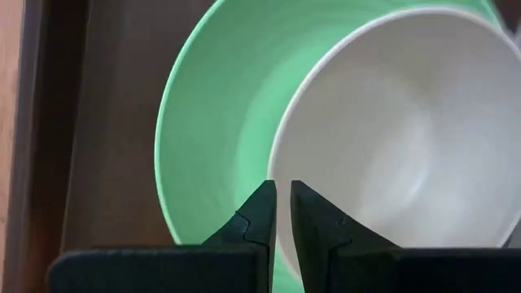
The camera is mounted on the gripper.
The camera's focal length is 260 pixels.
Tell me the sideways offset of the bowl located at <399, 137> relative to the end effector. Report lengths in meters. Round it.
right: 0.09
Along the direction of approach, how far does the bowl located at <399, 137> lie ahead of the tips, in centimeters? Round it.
10
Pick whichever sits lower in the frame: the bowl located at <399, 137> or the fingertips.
the fingertips
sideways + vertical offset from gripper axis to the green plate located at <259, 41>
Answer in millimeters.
left: 12, up: 62
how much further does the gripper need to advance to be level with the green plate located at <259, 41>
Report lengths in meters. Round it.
0.08
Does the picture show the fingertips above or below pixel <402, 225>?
above
